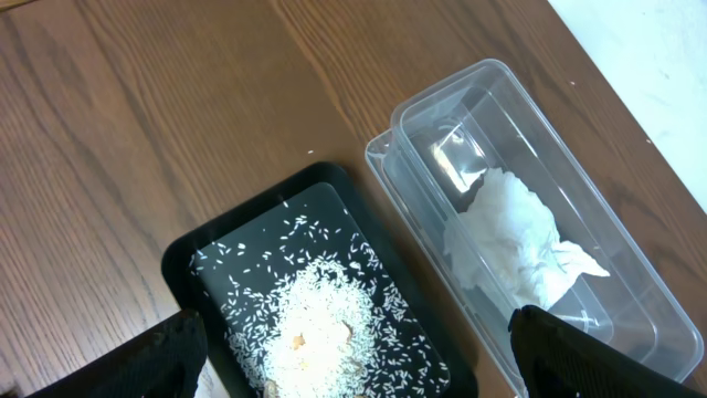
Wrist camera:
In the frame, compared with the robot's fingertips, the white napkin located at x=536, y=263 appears higher.
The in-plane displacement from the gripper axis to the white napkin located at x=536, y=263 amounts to 18.5 cm right and 14.8 cm down.
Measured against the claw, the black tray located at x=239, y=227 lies left.
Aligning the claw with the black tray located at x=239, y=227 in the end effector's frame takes 11.6 cm left and 10.9 cm down.
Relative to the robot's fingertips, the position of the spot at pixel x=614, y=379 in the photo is lower.
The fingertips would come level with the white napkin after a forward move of 23.0 cm.
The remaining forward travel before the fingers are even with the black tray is 23.7 cm.
